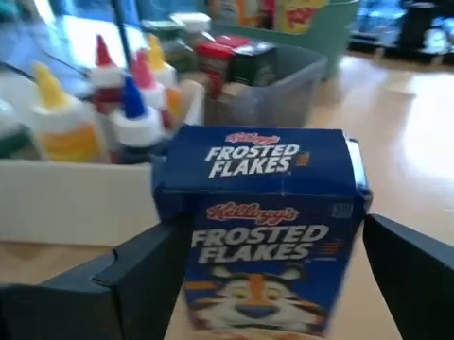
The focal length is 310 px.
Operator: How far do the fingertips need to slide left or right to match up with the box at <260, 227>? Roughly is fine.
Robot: left 6 mm
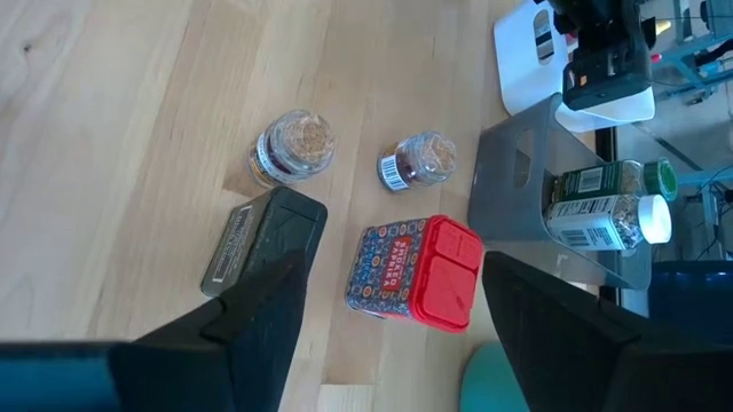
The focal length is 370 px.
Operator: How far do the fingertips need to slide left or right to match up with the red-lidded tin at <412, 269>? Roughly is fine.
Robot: right 19 mm
